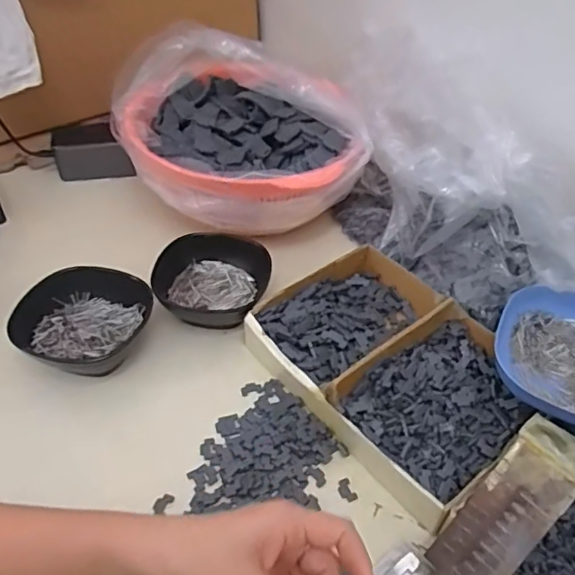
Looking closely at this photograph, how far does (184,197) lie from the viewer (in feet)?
1.89

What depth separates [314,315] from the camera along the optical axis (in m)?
0.52

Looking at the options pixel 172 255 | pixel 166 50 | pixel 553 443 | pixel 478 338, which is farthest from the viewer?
pixel 166 50

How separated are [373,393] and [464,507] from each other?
0.11 m

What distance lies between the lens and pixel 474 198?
0.51m

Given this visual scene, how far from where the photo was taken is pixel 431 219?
1.790ft

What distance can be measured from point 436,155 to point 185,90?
11.87 inches

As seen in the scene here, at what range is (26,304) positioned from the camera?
1.630 feet

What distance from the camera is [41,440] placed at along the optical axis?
0.46m

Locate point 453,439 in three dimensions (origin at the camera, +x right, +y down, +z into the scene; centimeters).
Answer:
(12.9, 11.7, 41.1)

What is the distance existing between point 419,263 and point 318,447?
23.4 cm

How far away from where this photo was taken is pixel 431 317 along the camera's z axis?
1.575 ft

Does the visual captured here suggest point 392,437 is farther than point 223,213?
No

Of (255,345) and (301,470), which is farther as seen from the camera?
(255,345)

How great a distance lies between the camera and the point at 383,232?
620 mm

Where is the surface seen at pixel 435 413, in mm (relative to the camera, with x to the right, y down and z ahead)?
(120, 102, 434)

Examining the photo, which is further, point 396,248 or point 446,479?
point 396,248

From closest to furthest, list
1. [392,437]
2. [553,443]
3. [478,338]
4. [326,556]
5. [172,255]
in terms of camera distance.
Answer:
[326,556] < [553,443] < [392,437] < [478,338] < [172,255]

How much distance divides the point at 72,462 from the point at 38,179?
15.64 inches

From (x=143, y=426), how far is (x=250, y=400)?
9.1 cm

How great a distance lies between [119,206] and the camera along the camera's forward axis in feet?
2.33

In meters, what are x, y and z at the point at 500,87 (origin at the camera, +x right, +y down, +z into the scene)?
(0.255, -0.239, 0.643)

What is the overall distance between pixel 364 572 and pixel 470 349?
0.25 metres
